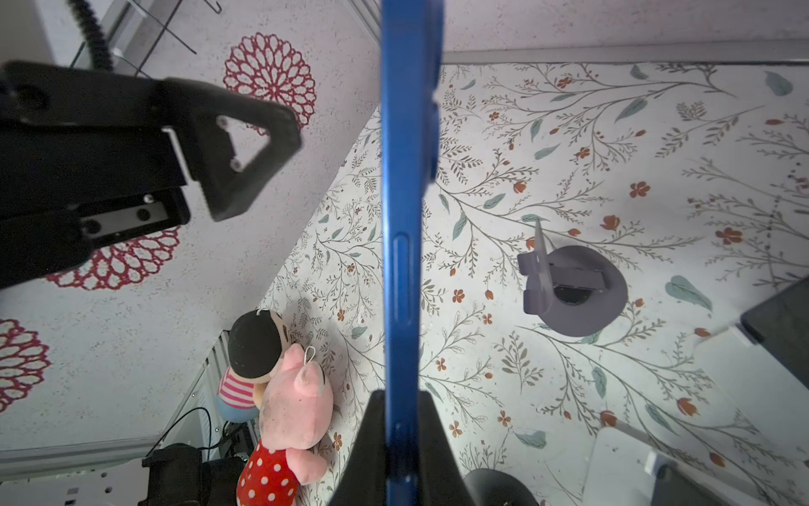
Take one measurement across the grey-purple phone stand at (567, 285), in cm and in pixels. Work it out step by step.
Physical size: about 8.5 cm
Endpoints: (546, 325), (588, 248)
Size in the image = sqrt((588 - 546)^2 + (325 - 248)^2) = 88 px
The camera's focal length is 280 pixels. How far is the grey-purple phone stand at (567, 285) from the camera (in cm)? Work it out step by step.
Distance = focal length * physical size / size in the image = 280 * 8.5 / 88 = 27.0 cm
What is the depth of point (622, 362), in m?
0.245
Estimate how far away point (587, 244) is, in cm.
29.2
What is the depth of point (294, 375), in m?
0.369
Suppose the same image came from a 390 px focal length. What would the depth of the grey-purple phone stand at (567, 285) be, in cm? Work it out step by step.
Distance = focal length * physical size / size in the image = 390 * 8.5 / 88 = 37.7 cm
